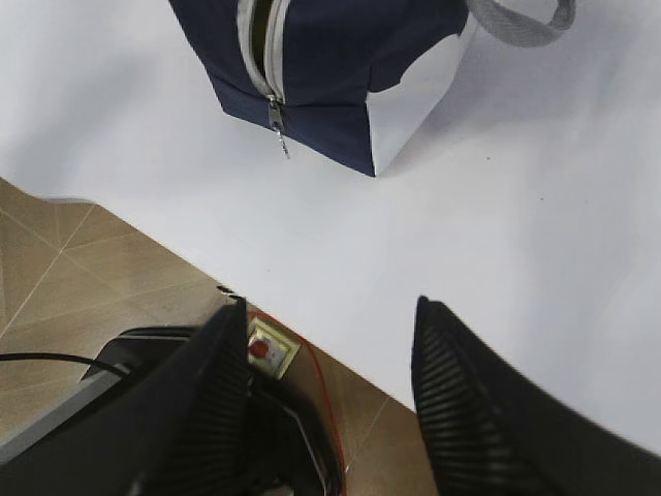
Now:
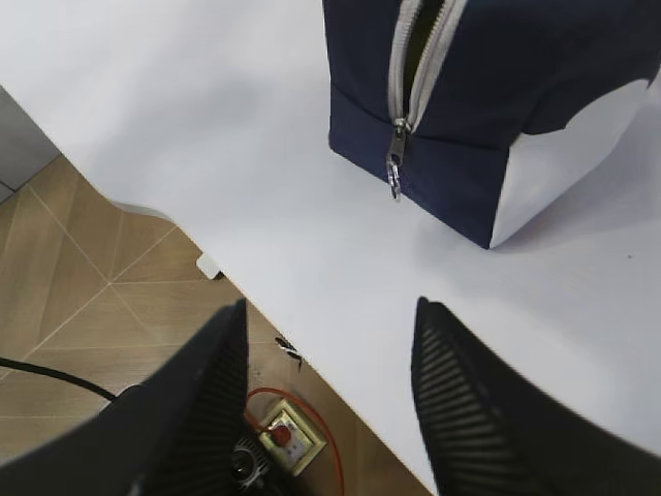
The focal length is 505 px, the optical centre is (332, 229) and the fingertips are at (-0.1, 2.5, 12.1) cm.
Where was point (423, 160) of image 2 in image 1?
[300, 121]
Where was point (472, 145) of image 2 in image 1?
[334, 105]
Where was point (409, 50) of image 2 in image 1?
[254, 41]
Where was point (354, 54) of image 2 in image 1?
[214, 49]
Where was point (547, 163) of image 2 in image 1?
[399, 108]
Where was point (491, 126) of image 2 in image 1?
[343, 91]
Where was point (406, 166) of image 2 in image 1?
[288, 128]
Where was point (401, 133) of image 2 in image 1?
[274, 106]
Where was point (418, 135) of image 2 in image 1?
[289, 105]
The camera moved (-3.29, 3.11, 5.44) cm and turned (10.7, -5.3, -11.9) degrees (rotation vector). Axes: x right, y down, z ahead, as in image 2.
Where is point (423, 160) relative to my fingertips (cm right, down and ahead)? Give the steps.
Match in image 1: (300, 121)
Lens distortion: small
Corrected for the turn = (300, 121) rotated by (-10.7, 5.3, 11.9) degrees = (360, 217)
Shift in x = 360 - 423 = -63 px
Pixels from centre = 360 - 332 = 28 px
Depth = (focal length × move right - pixels from centre × move ahead) / shift = (505 × (-3.29) - 28 × 5.44) / (-63) = (-1661.45 - 152.32) / (-63) = -1813.77 / (-63) = 28.8 cm
Right of the camera = (x - centre x) × depth / focal length = (423 - 332) × 28.8 / 505 = 5.2 cm
Down from the camera = (y - centre y) × depth / focal length = (160 - 229) × 28.8 / 505 = -3.9 cm
Offset = (right, down, depth) - fingertips = (5.2, -3.9, 28.8) - (-0.1, 2.5, 12.1) = (5.3, -6.4, 16.7) cm
Between the fingers? no
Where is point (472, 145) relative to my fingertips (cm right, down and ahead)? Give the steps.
Match in image 1: (334, 105)
Lens distortion: small
Corrected for the turn = (334, 105) rotated by (-10.7, 5.3, 11.9) degrees = (395, 208)
Shift in x = 395 - 472 = -77 px
Pixels from centre = 395 - 332 = 63 px
Depth = (focal length × move right - pixels from centre × move ahead) / shift = (505 × (-3.29) - 63 × 5.44) / (-77) = (-1661.45 - 342.72) / (-77) = -2004.17 / (-77) = 26.0 cm
Right of the camera = (x - centre x) × depth / focal length = (472 - 332) × 26.0 / 505 = 7.2 cm
Down from the camera = (y - centre y) × depth / focal length = (145 - 229) × 26.0 / 505 = -4.3 cm
Offset = (right, down, depth) - fingertips = (7.2, -4.3, 26.0) - (-0.1, 2.5, 12.1) = (7.3, -6.8, 13.9) cm
Between the fingers? no
